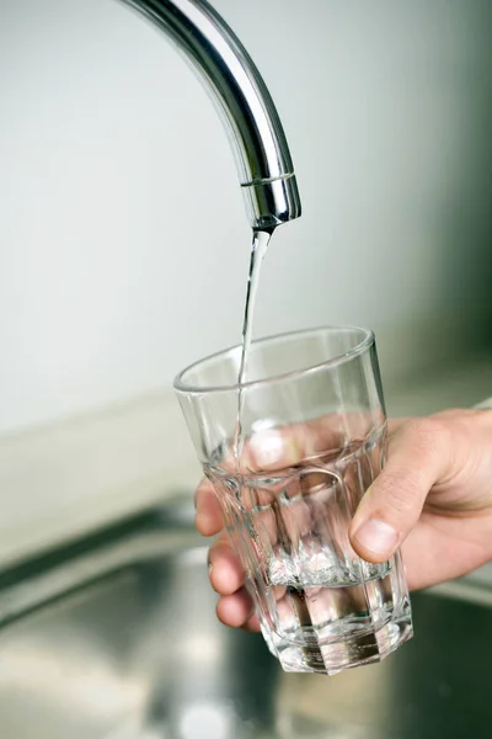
(1) I'd like the real length of the glass base, please. Answer in mm.
Solution: 56 mm
(2) I'd like the real length of the glass rim, please. Answer in mm.
Solution: 80 mm
(3) I'd like the real length of the clear glass tumbler, please. Answer in mm.
Solution: 137 mm
